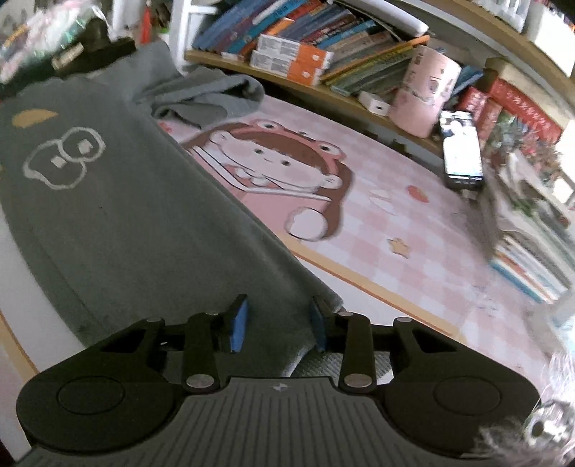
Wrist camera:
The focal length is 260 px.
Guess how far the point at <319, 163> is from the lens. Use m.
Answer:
~0.322 metres
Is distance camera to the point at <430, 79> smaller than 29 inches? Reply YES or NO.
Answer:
YES
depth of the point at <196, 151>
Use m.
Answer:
~0.283 metres
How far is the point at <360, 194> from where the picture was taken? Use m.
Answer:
~0.295 metres
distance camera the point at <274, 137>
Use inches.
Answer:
~13.6 inches
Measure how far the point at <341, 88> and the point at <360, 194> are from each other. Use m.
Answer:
~0.308 metres
